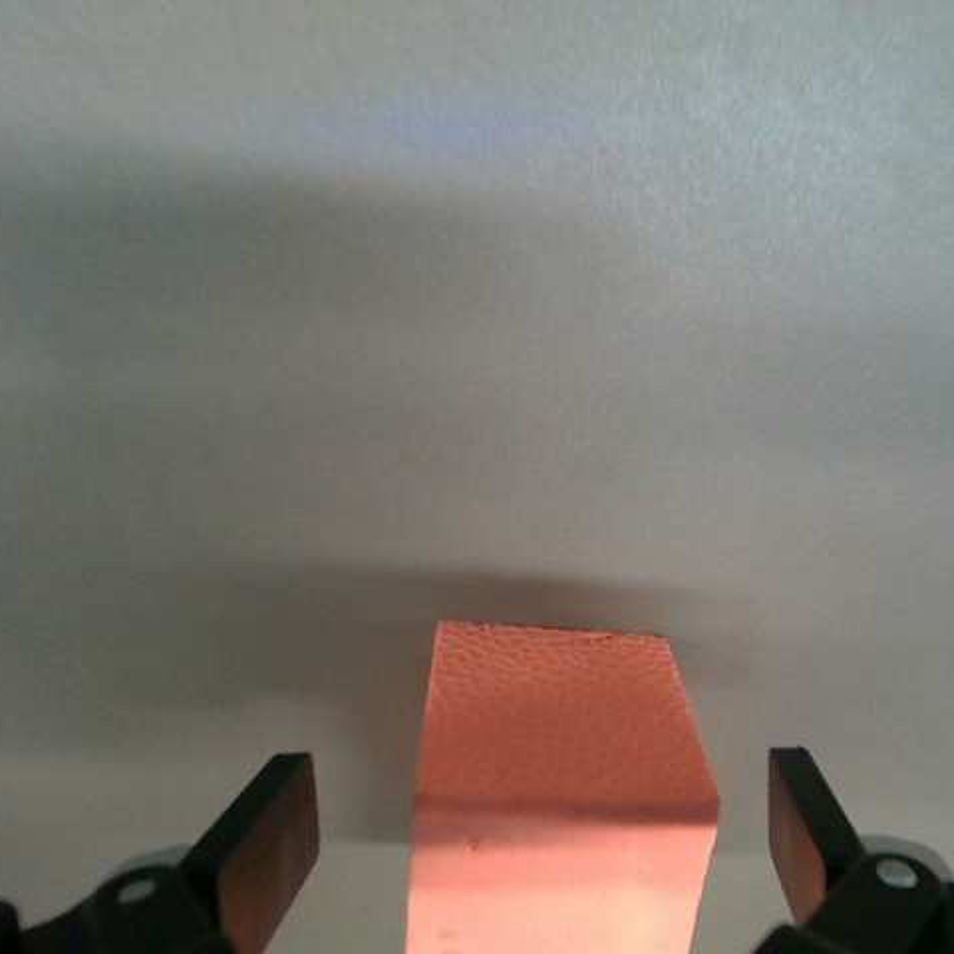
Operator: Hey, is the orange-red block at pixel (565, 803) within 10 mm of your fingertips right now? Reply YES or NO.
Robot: NO.
